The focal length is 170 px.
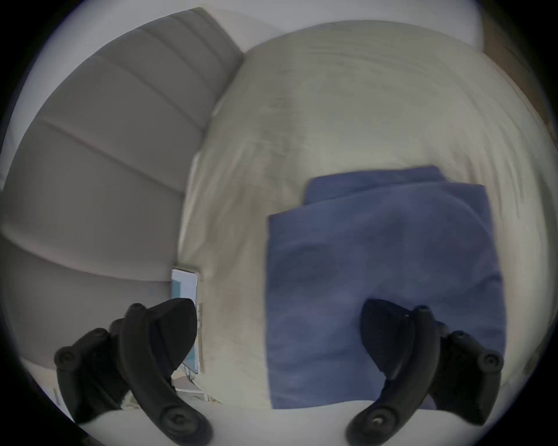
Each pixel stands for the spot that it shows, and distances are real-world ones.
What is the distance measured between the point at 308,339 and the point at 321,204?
137 mm

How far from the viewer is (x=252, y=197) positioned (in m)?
0.215

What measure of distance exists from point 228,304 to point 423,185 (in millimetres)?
259

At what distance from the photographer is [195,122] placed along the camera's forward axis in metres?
0.277

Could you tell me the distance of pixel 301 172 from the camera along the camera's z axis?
0.630ft

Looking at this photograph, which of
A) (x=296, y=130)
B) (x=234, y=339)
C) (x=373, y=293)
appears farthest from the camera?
(x=296, y=130)

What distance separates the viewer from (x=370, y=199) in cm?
14.0

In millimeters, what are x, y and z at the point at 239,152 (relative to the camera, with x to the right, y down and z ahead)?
(-66, -120, 254)

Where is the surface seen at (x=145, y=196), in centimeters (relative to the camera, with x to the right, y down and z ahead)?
(-19.8, -4.0, 19.0)

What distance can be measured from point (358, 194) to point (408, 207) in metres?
0.051

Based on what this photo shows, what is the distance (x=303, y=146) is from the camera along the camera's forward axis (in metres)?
0.200

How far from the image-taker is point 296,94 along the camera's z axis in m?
0.235

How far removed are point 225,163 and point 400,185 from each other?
257 millimetres

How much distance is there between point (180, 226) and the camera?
25.1 centimetres

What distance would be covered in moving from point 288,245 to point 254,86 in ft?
1.277

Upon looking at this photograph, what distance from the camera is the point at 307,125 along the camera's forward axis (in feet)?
0.678

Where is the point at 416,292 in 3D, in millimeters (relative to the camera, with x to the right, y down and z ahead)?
(122, 61, 105)

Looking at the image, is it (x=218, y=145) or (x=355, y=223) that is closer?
(x=355, y=223)

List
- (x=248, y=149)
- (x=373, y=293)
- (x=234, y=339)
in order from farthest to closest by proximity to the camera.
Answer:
(x=248, y=149)
(x=234, y=339)
(x=373, y=293)

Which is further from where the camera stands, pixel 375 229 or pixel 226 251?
pixel 226 251

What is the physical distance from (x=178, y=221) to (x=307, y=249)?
8.59 inches

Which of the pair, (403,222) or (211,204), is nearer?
(403,222)

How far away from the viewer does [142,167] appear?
183mm
